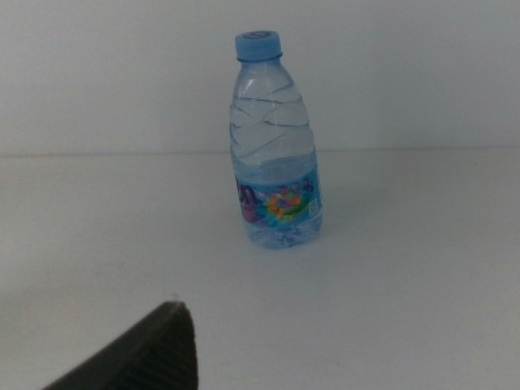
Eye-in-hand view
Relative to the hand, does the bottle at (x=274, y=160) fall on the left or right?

Left

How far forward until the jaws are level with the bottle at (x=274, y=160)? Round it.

33 cm

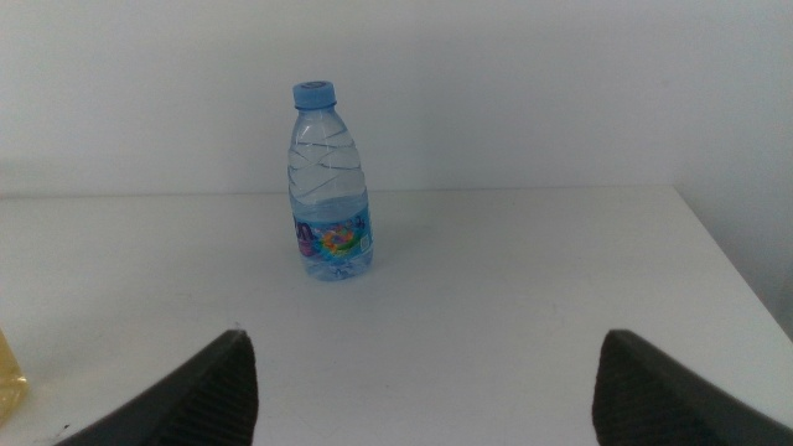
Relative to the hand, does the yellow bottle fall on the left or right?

Left

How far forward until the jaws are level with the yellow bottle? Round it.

21 cm

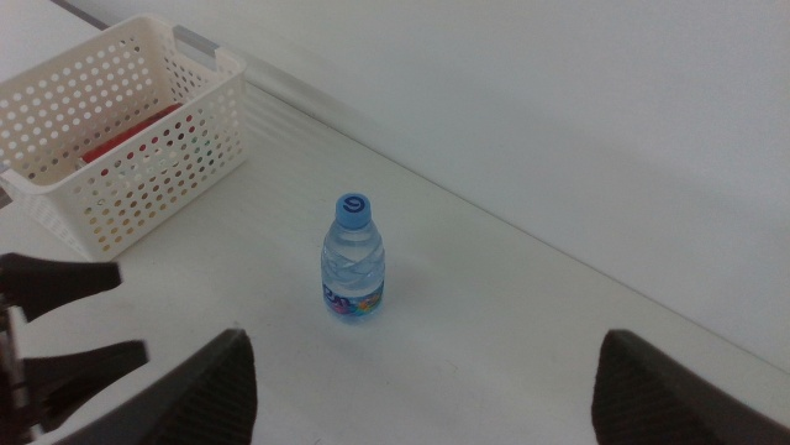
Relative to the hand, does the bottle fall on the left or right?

Left

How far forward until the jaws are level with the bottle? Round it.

37 cm

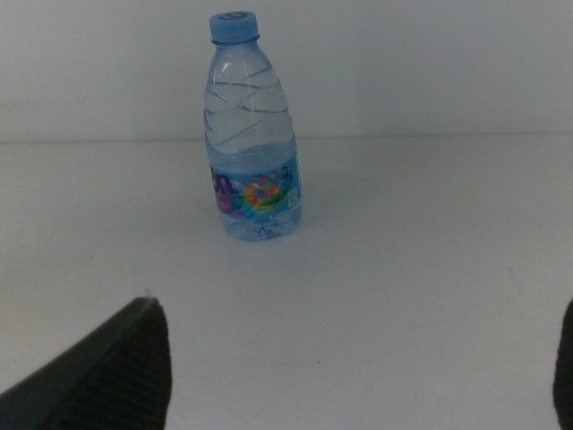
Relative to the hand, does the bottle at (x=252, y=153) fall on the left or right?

Left

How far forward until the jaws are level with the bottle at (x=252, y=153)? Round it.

33 cm

